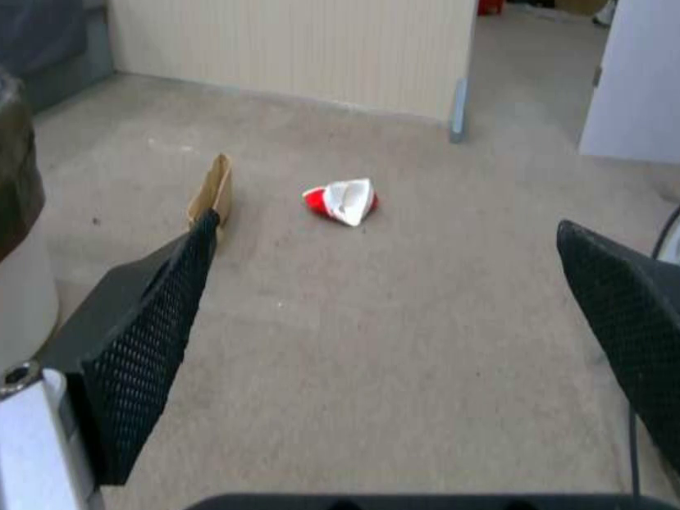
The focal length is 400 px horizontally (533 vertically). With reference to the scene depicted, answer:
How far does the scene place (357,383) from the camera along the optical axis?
579mm

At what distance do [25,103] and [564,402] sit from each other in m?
0.787

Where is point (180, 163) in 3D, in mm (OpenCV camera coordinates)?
(-402, -173, 1033)

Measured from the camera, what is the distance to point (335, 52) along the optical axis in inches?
52.62

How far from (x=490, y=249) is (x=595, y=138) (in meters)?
0.659

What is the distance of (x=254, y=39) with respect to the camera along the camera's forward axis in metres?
1.371

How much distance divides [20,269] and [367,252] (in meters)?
0.537

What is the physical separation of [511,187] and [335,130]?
52.6 centimetres

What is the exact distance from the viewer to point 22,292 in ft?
1.810

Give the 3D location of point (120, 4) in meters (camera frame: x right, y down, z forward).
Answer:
(-0.760, -0.652, 1.410)

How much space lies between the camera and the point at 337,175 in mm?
1031

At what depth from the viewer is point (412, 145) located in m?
1.197

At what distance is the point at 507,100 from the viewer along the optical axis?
1561 mm

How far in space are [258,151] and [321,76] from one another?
0.394m

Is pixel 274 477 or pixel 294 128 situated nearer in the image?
pixel 274 477

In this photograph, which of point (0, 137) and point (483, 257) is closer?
point (0, 137)

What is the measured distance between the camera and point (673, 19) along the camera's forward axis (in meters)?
1.039

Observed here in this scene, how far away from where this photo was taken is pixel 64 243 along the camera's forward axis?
0.787 meters

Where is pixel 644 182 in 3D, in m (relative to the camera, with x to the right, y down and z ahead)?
(0.869, -0.155, 1.100)

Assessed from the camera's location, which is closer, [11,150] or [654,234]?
[11,150]

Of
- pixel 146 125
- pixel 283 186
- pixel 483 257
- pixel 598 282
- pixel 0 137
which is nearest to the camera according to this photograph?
pixel 598 282

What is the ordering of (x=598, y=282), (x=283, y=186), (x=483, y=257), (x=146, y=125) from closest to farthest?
(x=598, y=282) < (x=483, y=257) < (x=283, y=186) < (x=146, y=125)

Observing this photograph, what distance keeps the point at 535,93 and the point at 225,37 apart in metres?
1.250
